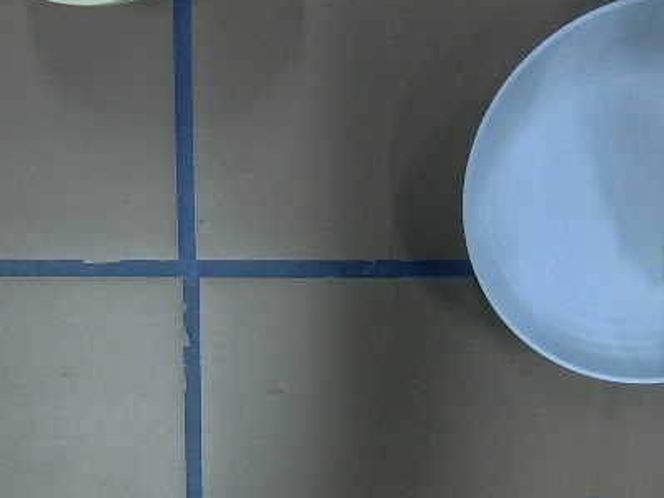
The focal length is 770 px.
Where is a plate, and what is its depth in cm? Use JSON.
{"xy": [574, 157], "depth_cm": 42.4}
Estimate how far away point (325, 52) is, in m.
0.424
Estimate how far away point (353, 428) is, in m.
0.465
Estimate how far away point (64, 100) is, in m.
0.440
